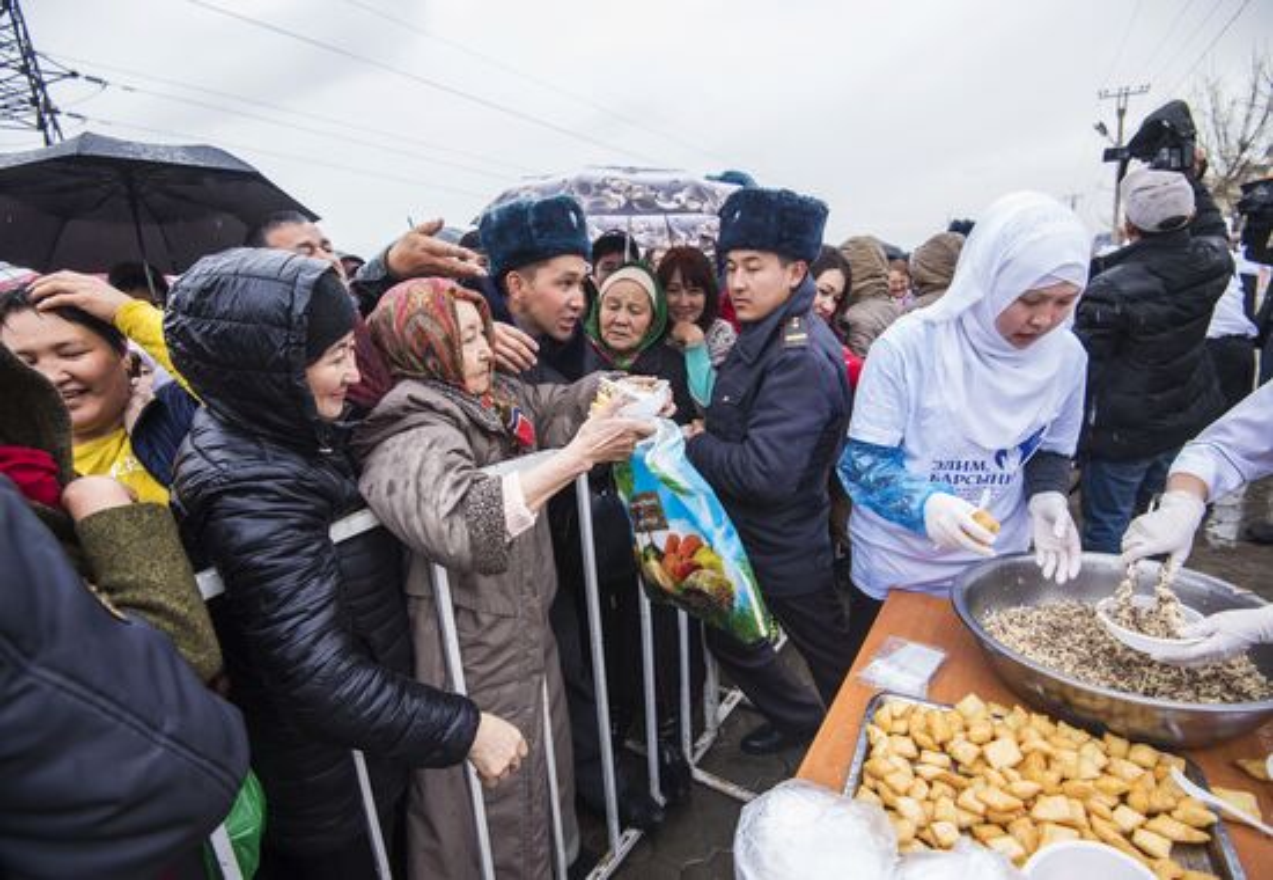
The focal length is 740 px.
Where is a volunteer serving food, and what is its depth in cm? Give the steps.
Location: (973, 415)
Endpoints: (862, 633), (1047, 198)
Size in the image = √((1047 - 862)² + (633 - 198)²) = 473 px
Actual size ≈ 88.4 cm
Depth = focal length · actual size / size in the image = 740 · 88.4 / 473 = 138.3 cm
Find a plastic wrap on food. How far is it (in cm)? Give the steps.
Location: (903, 668)
Endpoints: (859, 672), (945, 658)
Size in the image = √((945 - 859)² + (672 - 658)²) = 87 px
Actual size ≈ 13.6 cm
Depth = focal length · actual size / size in the image = 740 · 13.6 / 87 = 115.7 cm
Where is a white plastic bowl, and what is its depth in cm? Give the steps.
Location: (1142, 638)
Endpoints: (1098, 617), (1202, 640)
Size in the image = √((1202 - 1098)² + (640 - 617)²) = 107 px
Actual size ≈ 14.9 cm
Depth = focal length · actual size / size in the image = 740 · 14.9 / 107 = 103.0 cm
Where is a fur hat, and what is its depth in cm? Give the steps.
Location: (533, 232)
Endpoints: (482, 244), (586, 223)
Size in the image = √((586 - 482)² + (244 - 223)²) = 106 px
Actual size ≈ 24.3 cm
Depth = focal length · actual size / size in the image = 740 · 24.3 / 106 = 169.6 cm
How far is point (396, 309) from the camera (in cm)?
124.9
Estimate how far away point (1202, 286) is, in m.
2.338
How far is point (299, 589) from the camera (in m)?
0.955
